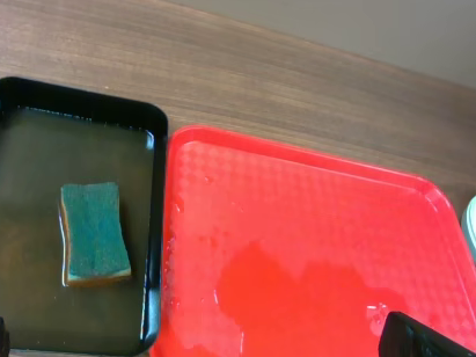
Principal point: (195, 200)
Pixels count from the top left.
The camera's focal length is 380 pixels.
- Estimate where the sponge is relative to the camera in 3D, returning x, y, z in centimetres with axes x right, y down, z forward.
= (-8.9, 2.9, 33.8)
